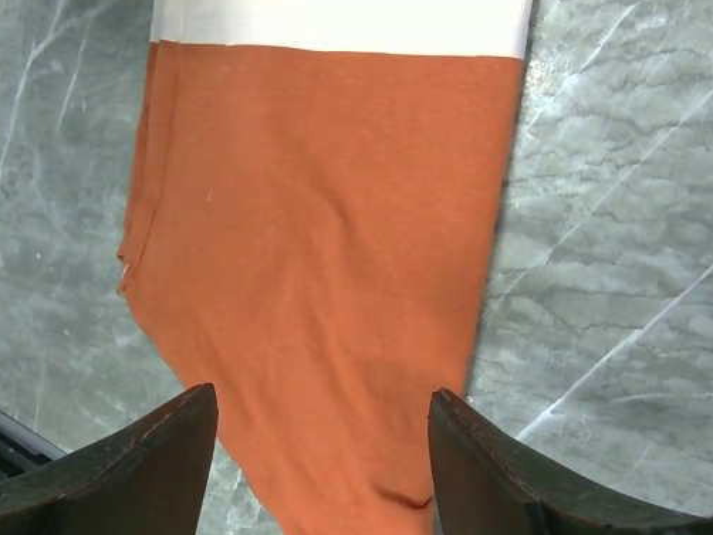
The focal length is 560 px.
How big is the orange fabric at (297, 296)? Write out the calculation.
True size ≈ 20.2 cm
Edge pixels: (264, 504), (337, 53)
Apparent size = sqrt((337 - 264)^2 + (504 - 53)^2) = 457 px
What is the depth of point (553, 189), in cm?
18.9
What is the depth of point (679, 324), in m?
0.183
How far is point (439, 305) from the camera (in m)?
0.213
